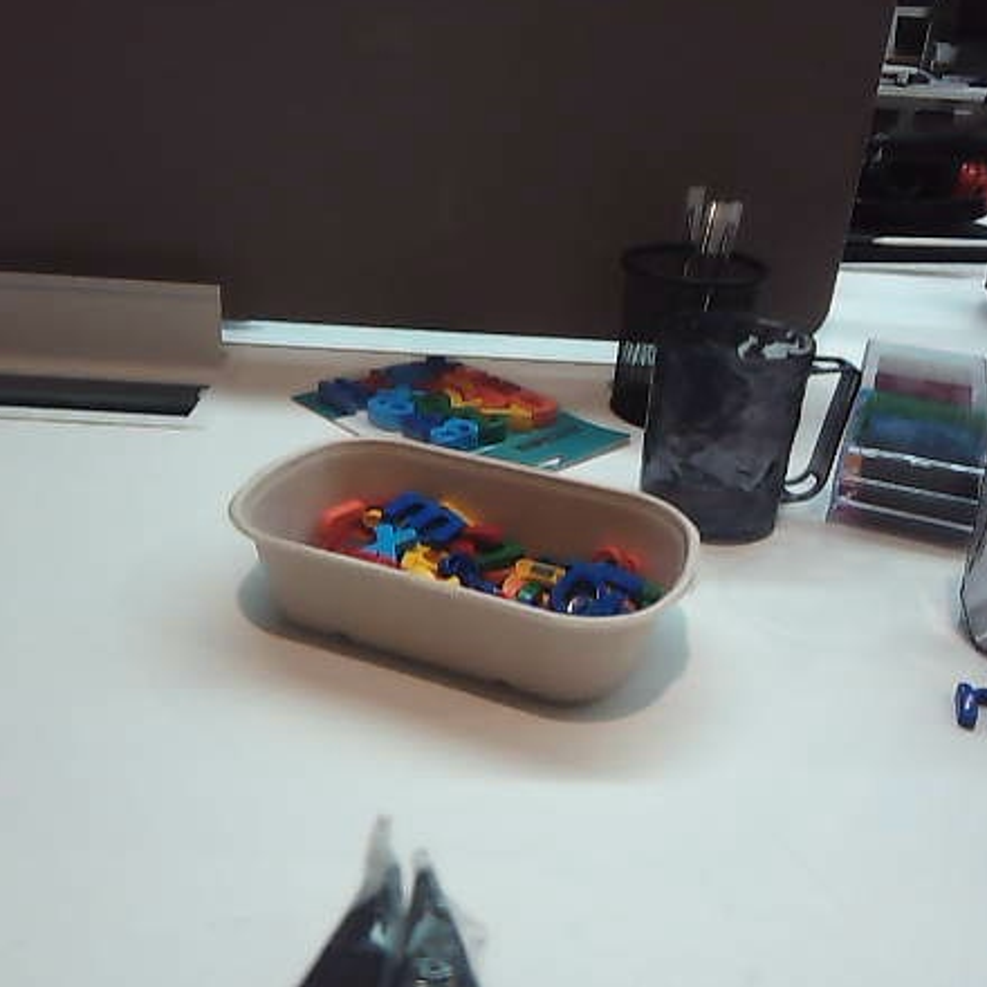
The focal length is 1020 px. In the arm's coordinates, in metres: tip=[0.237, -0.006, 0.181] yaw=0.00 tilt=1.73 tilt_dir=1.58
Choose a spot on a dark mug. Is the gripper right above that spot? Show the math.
Dark mug: at (727, 427)
Spot straight below the gripper: below the image
Gap right in the image ≈ 0.114 m
Gap up in the image ≈ 0.389 m
Image right, in the arm's axes = (cos(yaw), sin(yaw)) = (cos(0.00), sin(0.00)) = (1.000, 0.000)
Image up, in the arm's axes = (-sin(yaw), cos(yaw)) = (0.000, 1.000)
Move = gap right × image right + gap up × image up = 0.114 × (1.000, 0.000) + 0.389 × (0.000, 1.000) = (0.114, 0.389) m
Goal = tip + move = (0.237, -0.006) + (0.114, 0.389) = (0.351, 0.383) m
Length of the move = √(0.114² + 0.389²) = 0.405 m
Lined up (within 0.02 m)? 0.405 ≥ 0.02, so no
